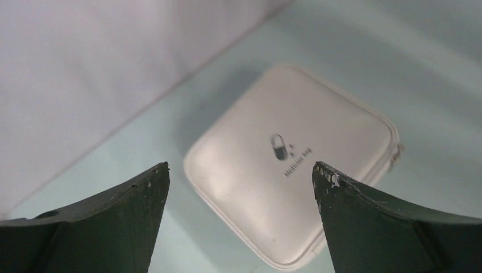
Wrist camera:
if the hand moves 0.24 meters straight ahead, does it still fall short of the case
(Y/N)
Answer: N
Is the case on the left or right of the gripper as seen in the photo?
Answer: right
